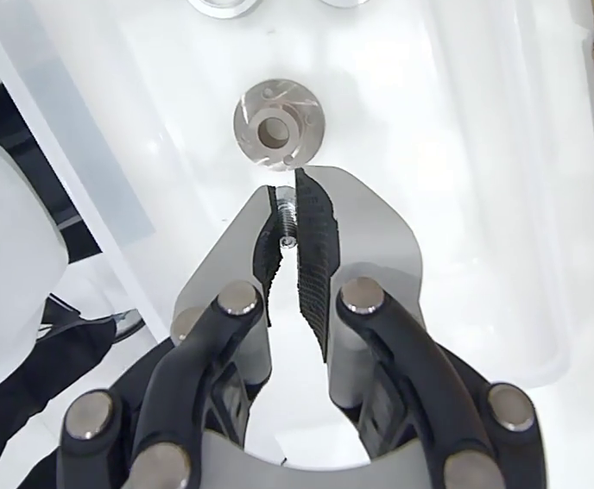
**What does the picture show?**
A robotic gripper with black-padded metal jaws holds a small threaded metal part above a white surface, with a round metal flanged part nearby.

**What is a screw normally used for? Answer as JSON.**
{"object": "screw", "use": "fastening parts together"}

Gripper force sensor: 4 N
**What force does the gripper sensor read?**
4 N

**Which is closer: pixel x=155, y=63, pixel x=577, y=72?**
Pixel x=577, y=72

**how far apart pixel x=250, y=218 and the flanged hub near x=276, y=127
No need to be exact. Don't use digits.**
Fourteen centimetres

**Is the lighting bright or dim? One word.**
Bright

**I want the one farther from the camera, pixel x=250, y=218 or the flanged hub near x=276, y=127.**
The flanged hub near x=276, y=127

